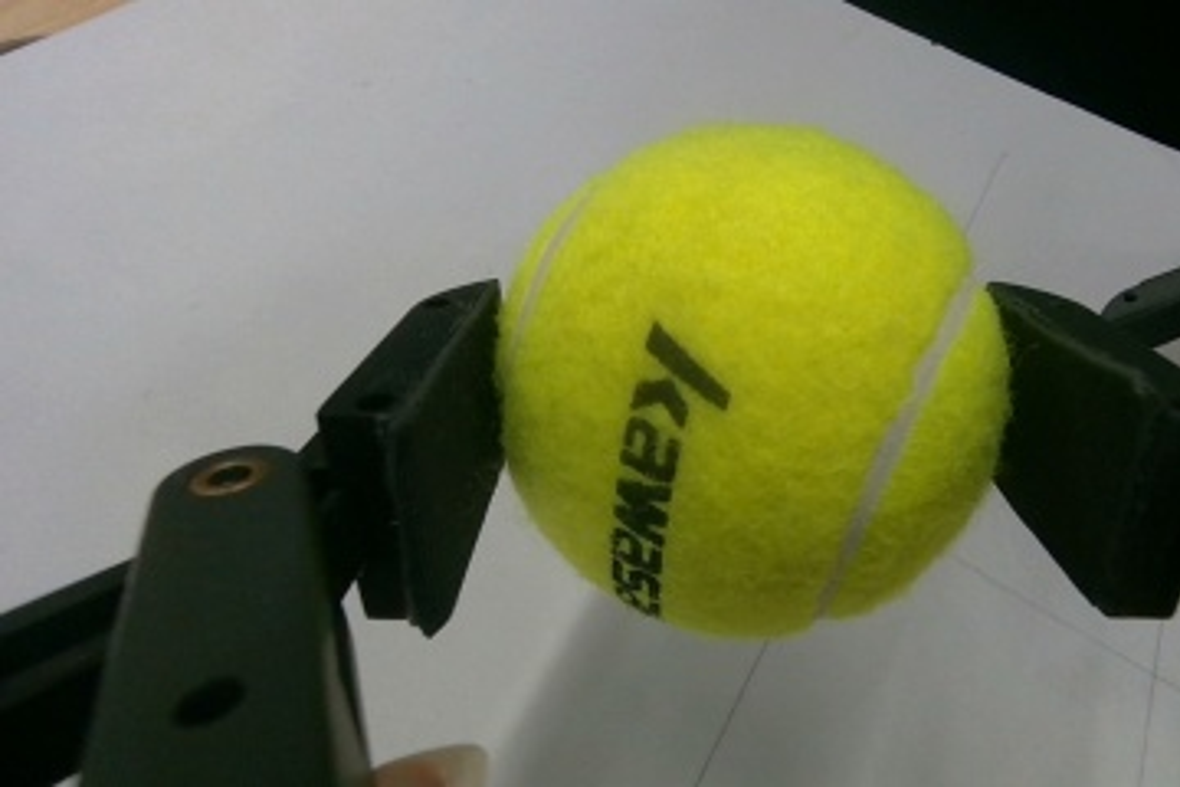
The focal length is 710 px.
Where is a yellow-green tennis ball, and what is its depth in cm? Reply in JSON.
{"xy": [755, 359], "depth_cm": 7.6}
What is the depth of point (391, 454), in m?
0.073
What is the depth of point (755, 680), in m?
0.164
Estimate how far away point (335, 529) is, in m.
0.075
